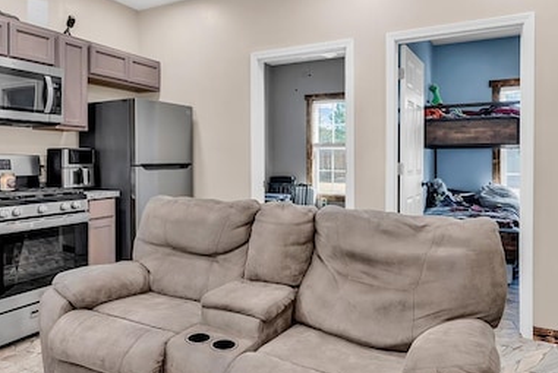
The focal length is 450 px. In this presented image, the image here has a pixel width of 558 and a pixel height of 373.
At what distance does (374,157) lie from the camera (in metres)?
3.67

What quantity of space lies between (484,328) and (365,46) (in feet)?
8.40

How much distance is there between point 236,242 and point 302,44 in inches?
86.0

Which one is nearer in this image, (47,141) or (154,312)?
(154,312)

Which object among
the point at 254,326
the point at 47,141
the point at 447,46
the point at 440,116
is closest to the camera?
the point at 254,326

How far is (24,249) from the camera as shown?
2.98 metres

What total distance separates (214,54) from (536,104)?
8.92 ft

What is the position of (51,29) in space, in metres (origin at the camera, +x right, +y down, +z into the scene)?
(-1.94, -1.34, 3.67)

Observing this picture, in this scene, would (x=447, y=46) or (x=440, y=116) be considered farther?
(x=447, y=46)

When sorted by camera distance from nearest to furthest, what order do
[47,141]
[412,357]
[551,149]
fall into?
[412,357] < [551,149] < [47,141]

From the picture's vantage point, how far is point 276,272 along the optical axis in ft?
7.22

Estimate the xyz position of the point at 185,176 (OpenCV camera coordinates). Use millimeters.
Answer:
(-929, -104, 4380)

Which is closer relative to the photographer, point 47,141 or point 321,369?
point 321,369

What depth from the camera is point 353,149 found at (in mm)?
3730

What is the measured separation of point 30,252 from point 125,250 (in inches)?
38.3

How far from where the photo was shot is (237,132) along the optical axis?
4258mm

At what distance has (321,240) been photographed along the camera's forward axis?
2221 millimetres

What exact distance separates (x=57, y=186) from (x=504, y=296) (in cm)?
336

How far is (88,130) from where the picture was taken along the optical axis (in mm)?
4055

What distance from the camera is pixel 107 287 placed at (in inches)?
90.8

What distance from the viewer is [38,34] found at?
334 centimetres

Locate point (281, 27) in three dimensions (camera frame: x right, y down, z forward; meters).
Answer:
(0.02, -1.43, 4.01)

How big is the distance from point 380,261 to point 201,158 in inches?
110
